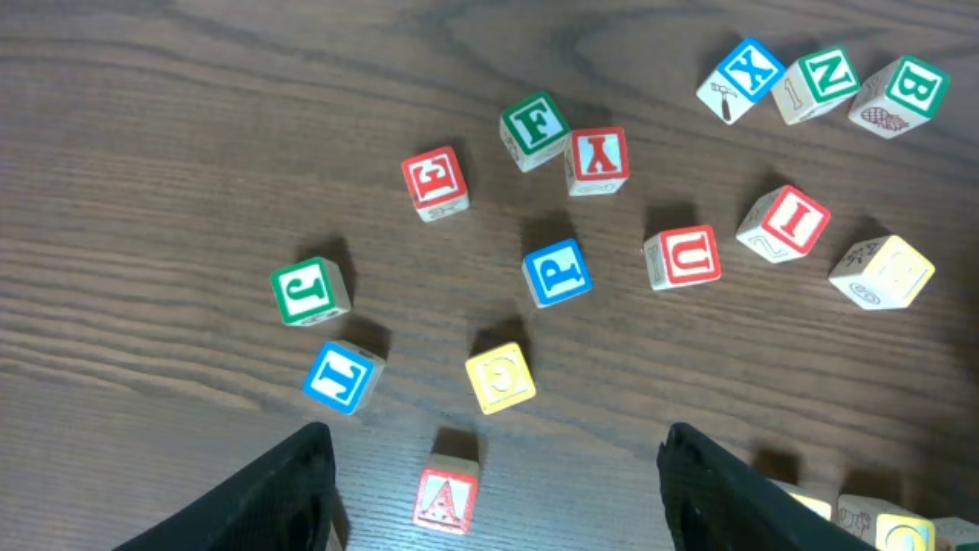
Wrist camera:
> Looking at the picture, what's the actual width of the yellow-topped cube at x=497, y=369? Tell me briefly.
2.9 cm
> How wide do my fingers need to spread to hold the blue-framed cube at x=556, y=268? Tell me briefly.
Probably around 3.2 cm.
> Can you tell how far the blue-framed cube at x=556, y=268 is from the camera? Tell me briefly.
26.9 cm or so.
